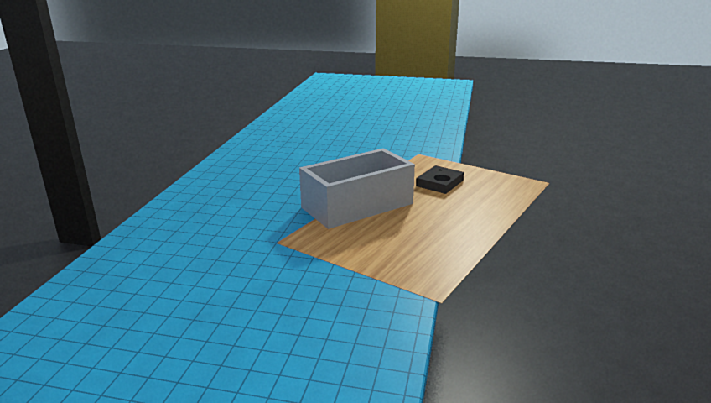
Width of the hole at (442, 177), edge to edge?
1.2 inches
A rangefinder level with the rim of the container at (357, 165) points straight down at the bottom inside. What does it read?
2.4 inches
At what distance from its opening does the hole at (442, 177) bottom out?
0.4 inches
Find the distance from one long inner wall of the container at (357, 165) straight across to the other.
2.8 inches
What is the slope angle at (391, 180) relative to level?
90 degrees
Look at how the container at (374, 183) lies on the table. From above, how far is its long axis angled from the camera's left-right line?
32 degrees
